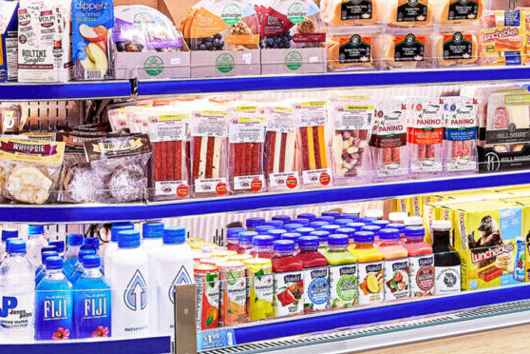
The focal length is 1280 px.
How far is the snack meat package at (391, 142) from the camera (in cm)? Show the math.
Opposite edges: (388, 98), (389, 176)
Real size: about 21.0 cm
Size in pixels = sqrt((389 - 388)^2 + (176 - 98)^2) = 78 px
Distance = focal length * real size / size in pixels = 1280 * 21.0 / 78 = 344.6 cm
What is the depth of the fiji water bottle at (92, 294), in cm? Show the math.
Opposite edges: (90, 251), (92, 337)
Real size: about 19.8 cm
Size in pixels = sqrt((92 - 90)^2 + (337 - 251)^2) = 86 px
Distance = focal length * real size / size in pixels = 1280 * 19.8 / 86 = 294.7 cm
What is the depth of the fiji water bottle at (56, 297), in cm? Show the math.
Opposite edges: (53, 254), (53, 339)
Real size: about 19.3 cm
Size in pixels = 339 - 254 = 85 px
Distance = focal length * real size / size in pixels = 1280 * 19.3 / 85 = 290.6 cm
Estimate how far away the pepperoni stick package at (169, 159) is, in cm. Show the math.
Opposite edges: (169, 108), (169, 198)
Real size: about 21.6 cm
Size in pixels = 198 - 108 = 90 px
Distance = focal length * real size / size in pixels = 1280 * 21.6 / 90 = 307.2 cm
